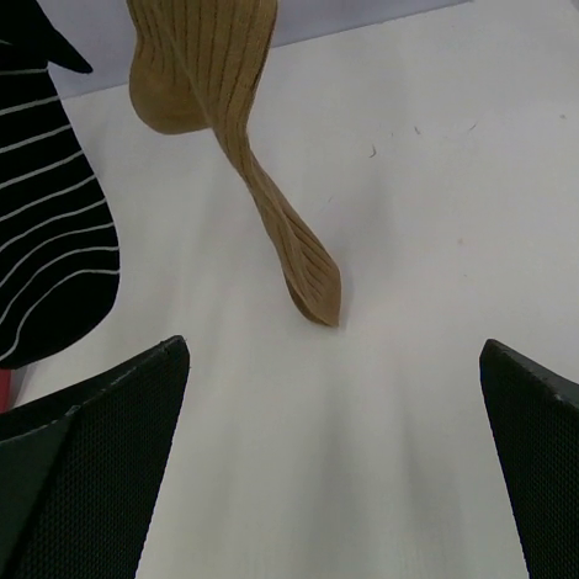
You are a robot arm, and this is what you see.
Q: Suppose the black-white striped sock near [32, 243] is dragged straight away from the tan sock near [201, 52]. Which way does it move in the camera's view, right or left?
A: left
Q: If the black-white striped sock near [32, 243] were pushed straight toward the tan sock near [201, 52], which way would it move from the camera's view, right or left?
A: right
